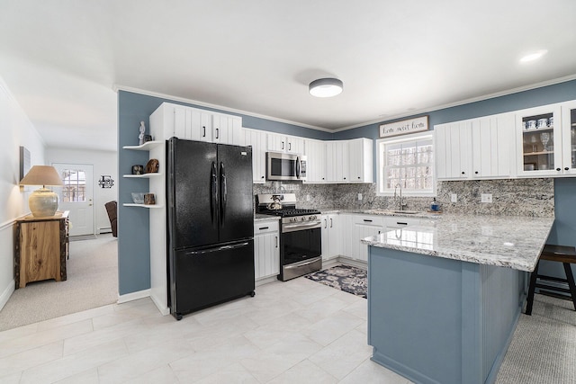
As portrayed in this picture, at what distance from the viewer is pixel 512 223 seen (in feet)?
8.92

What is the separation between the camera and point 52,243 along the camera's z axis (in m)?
3.87

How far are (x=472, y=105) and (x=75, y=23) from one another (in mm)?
4460

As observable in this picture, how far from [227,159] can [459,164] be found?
9.78ft

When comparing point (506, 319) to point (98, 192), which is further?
point (98, 192)

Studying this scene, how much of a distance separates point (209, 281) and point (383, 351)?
5.97 feet

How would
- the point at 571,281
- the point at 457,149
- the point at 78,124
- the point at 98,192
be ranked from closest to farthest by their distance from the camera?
the point at 571,281 < the point at 457,149 < the point at 78,124 < the point at 98,192

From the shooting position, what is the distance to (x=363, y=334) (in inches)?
95.1

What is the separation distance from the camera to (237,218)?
3.17 meters

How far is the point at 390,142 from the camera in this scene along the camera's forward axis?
4742 mm

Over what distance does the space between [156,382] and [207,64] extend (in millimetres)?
2664

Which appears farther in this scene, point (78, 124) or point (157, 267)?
point (78, 124)

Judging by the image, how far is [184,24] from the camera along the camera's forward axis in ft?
6.73

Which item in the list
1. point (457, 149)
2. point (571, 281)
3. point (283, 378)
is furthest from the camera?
point (457, 149)

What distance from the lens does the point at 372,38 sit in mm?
2246

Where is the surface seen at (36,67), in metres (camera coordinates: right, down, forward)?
(-2.54, -1.26, 2.77)

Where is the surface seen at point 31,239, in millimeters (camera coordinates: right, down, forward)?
(-3497, 651, 3736)

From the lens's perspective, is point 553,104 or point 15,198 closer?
point 553,104

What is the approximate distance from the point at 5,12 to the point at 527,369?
439 centimetres

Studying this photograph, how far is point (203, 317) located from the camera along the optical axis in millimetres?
2777

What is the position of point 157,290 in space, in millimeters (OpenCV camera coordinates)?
(-1500, 1134, 3135)

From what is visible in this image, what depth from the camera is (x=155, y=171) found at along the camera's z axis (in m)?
3.02

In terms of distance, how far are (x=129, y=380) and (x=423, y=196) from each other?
13.8 feet
